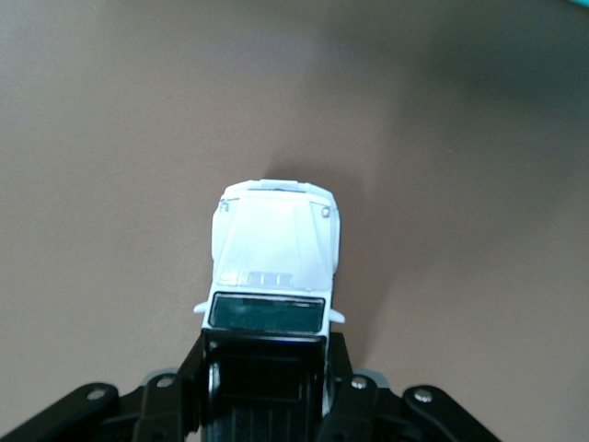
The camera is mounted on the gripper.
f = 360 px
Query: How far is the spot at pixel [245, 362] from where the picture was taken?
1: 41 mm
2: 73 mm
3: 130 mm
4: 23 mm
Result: 3: 130 mm
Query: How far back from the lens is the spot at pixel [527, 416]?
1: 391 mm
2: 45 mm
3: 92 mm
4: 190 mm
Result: 4: 190 mm
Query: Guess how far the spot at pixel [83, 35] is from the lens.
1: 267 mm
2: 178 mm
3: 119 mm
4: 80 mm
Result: 2: 178 mm
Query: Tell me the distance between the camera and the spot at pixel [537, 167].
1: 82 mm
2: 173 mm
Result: 2: 173 mm
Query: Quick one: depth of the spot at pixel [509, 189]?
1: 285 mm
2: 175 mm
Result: 2: 175 mm
